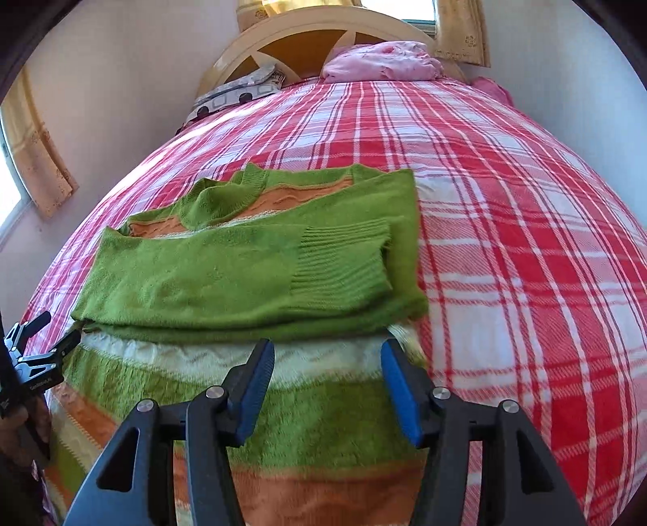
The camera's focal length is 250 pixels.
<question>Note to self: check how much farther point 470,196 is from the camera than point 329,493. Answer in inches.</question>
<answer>about 5.2 in</answer>
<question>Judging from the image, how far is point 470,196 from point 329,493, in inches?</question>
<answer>about 10.3 in</answer>
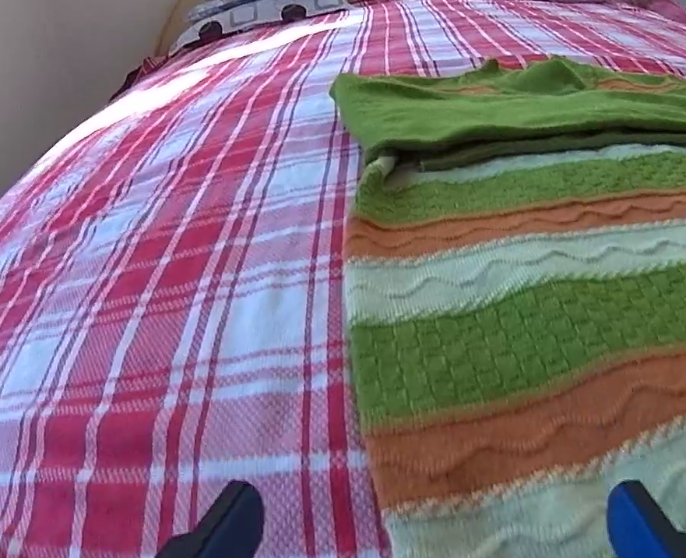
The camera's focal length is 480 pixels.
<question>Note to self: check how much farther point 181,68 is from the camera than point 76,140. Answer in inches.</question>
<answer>about 12.3 in</answer>
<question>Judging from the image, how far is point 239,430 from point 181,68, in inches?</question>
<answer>about 44.6 in</answer>
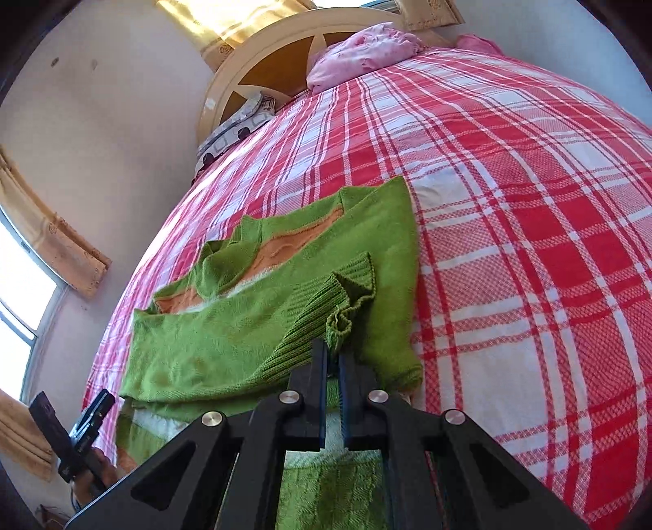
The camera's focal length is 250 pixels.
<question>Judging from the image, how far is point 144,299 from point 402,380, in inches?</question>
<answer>about 23.0 in</answer>
